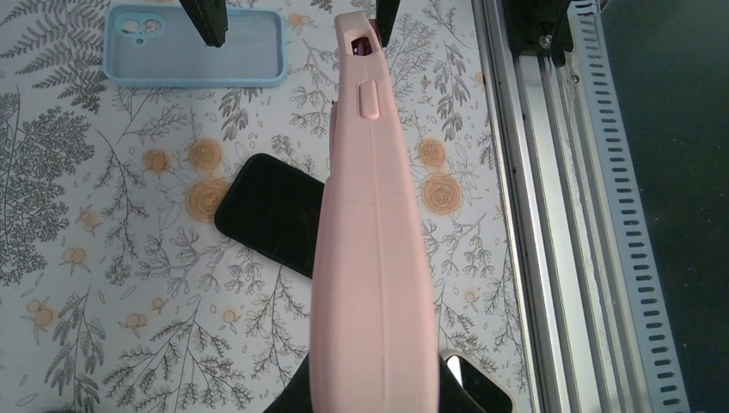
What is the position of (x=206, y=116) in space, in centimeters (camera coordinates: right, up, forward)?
(-13.9, 7.8, 32.4)

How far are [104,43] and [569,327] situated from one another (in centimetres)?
47.9

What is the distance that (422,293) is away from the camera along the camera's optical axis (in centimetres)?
6.6

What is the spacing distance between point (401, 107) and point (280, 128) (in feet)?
0.38

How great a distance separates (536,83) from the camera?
15.40 inches

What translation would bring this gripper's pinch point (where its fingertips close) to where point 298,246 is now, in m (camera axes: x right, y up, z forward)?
(-0.057, 0.001, 0.209)

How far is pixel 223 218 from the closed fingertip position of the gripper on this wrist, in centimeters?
23.6

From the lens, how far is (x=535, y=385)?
0.32 m

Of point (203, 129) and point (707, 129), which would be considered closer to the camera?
point (203, 129)

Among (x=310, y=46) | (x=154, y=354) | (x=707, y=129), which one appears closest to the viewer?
(x=154, y=354)

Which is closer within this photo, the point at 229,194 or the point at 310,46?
the point at 229,194

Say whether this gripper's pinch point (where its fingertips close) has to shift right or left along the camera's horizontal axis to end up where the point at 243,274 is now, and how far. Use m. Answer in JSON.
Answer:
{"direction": "left", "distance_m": 0.101}

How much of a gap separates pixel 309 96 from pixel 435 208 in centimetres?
15.6

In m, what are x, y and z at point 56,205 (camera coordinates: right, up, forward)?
(-0.242, 0.000, 0.288)

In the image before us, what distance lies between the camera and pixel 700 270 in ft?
1.21

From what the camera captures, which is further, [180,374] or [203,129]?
[203,129]

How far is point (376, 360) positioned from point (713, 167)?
511 mm

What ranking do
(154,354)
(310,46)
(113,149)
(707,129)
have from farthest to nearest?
(707,129), (310,46), (113,149), (154,354)

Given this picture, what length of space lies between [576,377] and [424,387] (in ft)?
1.12

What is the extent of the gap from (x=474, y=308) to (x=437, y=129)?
0.557ft

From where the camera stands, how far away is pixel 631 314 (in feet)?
1.14

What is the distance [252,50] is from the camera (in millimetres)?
342

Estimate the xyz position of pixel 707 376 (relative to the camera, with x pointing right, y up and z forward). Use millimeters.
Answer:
(318, -159, 345)

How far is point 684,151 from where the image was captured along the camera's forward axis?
0.40 metres

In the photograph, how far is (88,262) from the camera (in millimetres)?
283

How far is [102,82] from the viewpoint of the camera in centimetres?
31.5

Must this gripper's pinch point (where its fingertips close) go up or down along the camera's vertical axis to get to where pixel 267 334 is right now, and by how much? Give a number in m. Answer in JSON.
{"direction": "down", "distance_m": 0.067}
